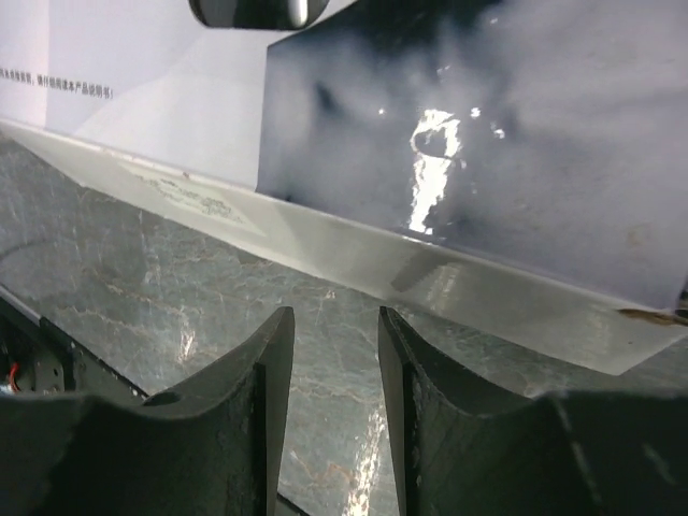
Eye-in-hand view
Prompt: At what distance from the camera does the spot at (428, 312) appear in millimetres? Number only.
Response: 148

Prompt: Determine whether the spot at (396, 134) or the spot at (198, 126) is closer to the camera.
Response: spot at (396, 134)

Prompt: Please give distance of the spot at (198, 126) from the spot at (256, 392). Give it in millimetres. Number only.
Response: 71

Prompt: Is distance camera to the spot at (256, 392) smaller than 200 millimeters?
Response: yep

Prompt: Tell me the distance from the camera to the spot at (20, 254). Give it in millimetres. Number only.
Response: 331

